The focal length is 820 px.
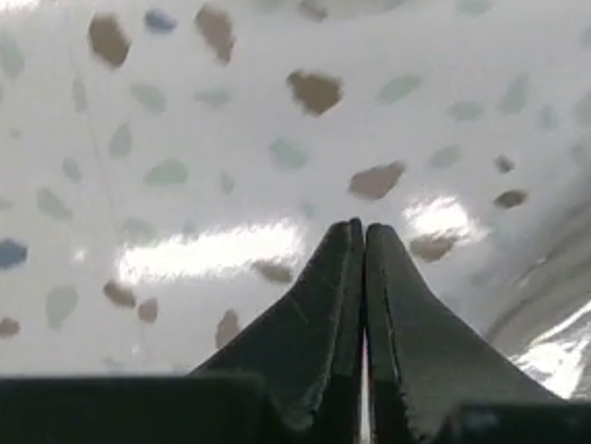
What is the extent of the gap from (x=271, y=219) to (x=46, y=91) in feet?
0.315

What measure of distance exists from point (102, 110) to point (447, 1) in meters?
0.131

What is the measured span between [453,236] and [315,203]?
0.051 meters

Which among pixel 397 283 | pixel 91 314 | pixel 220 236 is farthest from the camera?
pixel 91 314

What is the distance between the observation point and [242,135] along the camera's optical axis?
11.57 inches

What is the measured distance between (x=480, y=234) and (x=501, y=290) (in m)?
0.022

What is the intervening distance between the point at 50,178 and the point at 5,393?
292 millimetres

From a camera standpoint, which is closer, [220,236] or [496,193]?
[496,193]

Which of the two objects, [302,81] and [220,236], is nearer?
[302,81]

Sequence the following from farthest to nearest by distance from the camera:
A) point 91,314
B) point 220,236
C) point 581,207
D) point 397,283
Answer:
1. point 91,314
2. point 220,236
3. point 581,207
4. point 397,283

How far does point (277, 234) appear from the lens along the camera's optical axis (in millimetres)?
302

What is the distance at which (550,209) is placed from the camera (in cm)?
27.7

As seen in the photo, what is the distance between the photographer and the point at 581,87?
263 millimetres

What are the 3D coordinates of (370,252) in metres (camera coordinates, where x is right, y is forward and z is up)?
(0.012, 0.127, -0.005)

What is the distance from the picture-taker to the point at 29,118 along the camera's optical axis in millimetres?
311

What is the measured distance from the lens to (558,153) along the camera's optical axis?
10.65 inches

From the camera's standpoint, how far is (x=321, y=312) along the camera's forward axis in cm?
10.1

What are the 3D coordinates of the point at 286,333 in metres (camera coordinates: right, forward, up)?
(-0.001, 0.094, -0.012)

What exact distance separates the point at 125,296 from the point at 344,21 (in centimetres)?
13.6

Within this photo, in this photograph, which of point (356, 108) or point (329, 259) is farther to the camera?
point (356, 108)

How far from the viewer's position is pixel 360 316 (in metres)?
0.104

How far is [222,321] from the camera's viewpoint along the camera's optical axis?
0.317 meters

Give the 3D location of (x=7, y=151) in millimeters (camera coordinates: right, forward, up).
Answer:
(-108, 317, 27)
